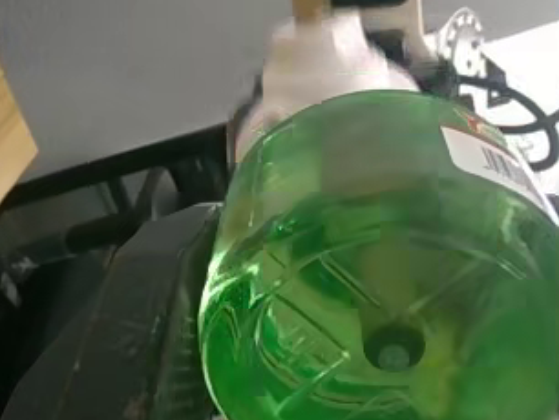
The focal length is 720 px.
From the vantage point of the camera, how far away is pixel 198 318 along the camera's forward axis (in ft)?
0.256

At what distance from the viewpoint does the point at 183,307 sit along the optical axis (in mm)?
75

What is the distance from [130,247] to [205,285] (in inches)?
0.45

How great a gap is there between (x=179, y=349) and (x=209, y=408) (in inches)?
0.62

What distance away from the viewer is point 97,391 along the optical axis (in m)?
0.064

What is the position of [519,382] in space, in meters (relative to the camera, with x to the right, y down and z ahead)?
(0.026, 0.019, 0.079)

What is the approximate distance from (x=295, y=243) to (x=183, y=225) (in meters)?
0.019

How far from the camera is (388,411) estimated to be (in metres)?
0.084

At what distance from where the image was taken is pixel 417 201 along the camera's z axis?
2.77 inches

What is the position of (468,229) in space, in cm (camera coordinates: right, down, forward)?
(1.9, 0.2, 7.1)

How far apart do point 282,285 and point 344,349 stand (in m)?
0.011

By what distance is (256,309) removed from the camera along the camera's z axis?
77 mm

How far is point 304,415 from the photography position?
84 millimetres

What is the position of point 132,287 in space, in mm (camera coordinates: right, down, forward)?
(-15, 8, 75)

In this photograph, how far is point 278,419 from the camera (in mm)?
84

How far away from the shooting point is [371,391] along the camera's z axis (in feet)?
0.271

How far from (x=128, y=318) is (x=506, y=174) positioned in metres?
0.041
